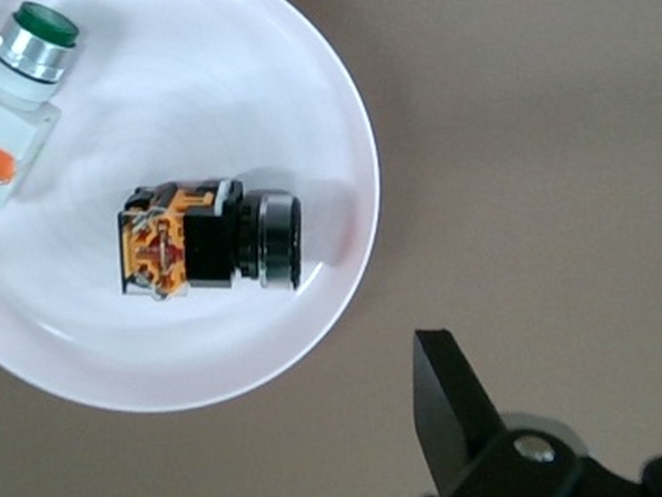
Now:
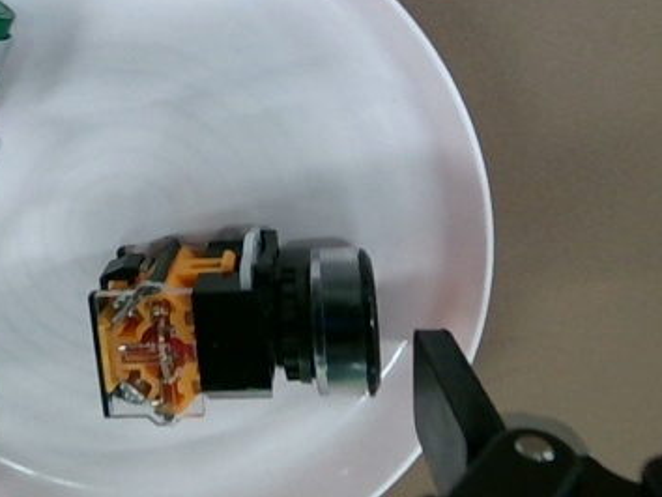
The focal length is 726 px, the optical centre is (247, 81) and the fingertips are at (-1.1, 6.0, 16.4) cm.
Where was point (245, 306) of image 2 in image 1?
[216, 226]
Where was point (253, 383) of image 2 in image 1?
[219, 277]
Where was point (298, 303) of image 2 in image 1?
[250, 228]
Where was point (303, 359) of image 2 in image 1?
[252, 263]
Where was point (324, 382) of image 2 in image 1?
[264, 279]
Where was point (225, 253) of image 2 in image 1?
[206, 193]
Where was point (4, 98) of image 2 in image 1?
[68, 82]
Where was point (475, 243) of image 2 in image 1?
[369, 198]
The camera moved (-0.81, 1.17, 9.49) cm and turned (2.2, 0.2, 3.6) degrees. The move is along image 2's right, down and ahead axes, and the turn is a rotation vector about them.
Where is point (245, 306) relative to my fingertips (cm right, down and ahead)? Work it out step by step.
In image 1: (216, 226)
Lens distortion: small
Without the rotation = (216, 226) rotated by (-2.2, -0.2, -3.6) degrees = (223, 257)
Parallax in y = 257 - 306 = -49 px
Pixels from centre = 257 - 81 = 176 px
Depth = (focal length * move down - pixels from centre * move ahead) / parallax = (726 * 1.17 - 176 * 9.49) / (-49) = (849.42 - 1670.24) / (-49) = -820.82 / (-49) = 16.8 cm
Right of the camera = (x - centre x) * depth / focal length = (245 - 247) * 16.8 / 726 = 0.0 cm
Down from the camera = (y - centre y) * depth / focal length = (306 - 81) * 16.8 / 726 = 5.2 cm
Offset = (right, down, depth) - fingertips = (0.0, 5.2, 16.8) - (-1.1, 6.0, 16.4) = (1.1, -0.8, 0.4) cm
Between the fingers? yes
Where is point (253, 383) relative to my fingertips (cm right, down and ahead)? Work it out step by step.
In image 1: (219, 277)
Lens distortion: small
Without the rotation = (219, 277) rotated by (-2.2, -0.2, -3.6) degrees = (230, 309)
Parallax in y = 309 - 383 = -74 px
Pixels from centre = 309 - 81 = 228 px
Depth = (focal length * move down - pixels from centre * move ahead) / parallax = (726 * 1.17 - 228 * 9.49) / (-74) = (849.42 - 2163.72) / (-74) = -1314.3 / (-74) = 17.8 cm
Right of the camera = (x - centre x) * depth / focal length = (253 - 247) * 17.8 / 726 = 0.1 cm
Down from the camera = (y - centre y) * depth / focal length = (383 - 81) * 17.8 / 726 = 7.4 cm
Offset = (right, down, depth) - fingertips = (0.1, 7.4, 17.8) - (-1.1, 6.0, 16.4) = (1.2, 1.4, 1.4) cm
Between the fingers? maybe
